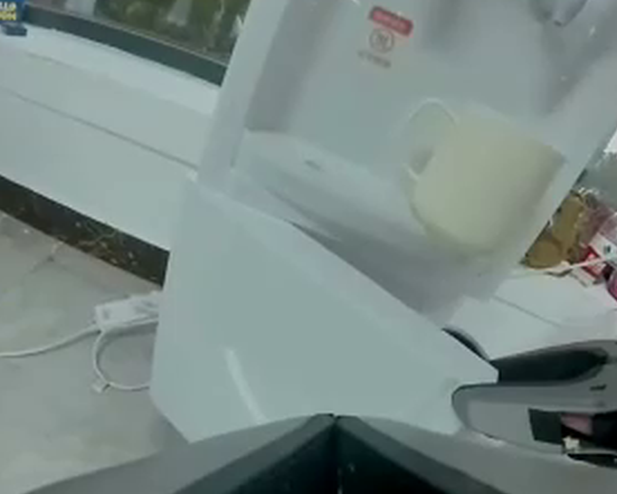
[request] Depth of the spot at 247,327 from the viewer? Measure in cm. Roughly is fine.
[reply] approximately 30 cm
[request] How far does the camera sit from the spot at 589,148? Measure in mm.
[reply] approximately 223 mm
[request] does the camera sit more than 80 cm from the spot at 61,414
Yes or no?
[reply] no
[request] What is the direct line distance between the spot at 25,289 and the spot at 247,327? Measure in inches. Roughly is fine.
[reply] approximately 22 in
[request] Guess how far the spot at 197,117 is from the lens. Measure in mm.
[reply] approximately 533 mm
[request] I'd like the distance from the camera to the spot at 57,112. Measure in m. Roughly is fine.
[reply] approximately 0.55 m
